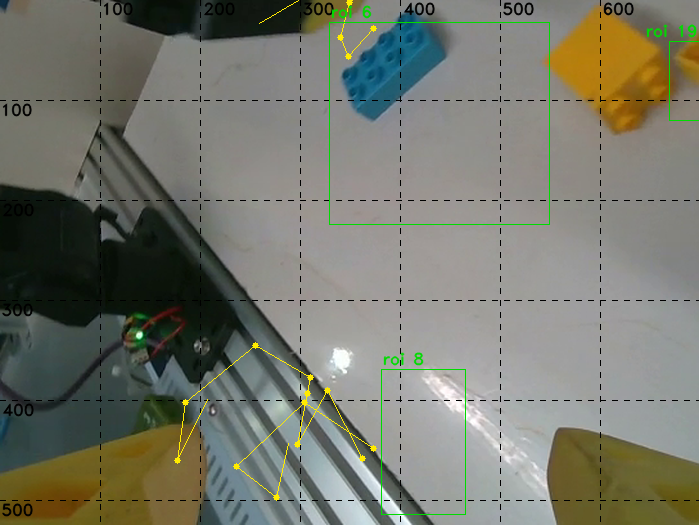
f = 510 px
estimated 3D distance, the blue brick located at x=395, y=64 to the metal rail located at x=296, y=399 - 22.5 cm
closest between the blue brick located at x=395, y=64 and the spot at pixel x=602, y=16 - The spot at pixel x=602, y=16
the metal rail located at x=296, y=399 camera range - 34.4 cm
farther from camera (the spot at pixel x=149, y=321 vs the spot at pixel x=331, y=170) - The spot at pixel x=149, y=321
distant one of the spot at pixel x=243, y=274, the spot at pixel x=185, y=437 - The spot at pixel x=243, y=274
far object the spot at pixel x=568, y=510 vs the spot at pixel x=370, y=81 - The spot at pixel x=370, y=81
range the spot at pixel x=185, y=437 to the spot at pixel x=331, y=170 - 28.8 cm
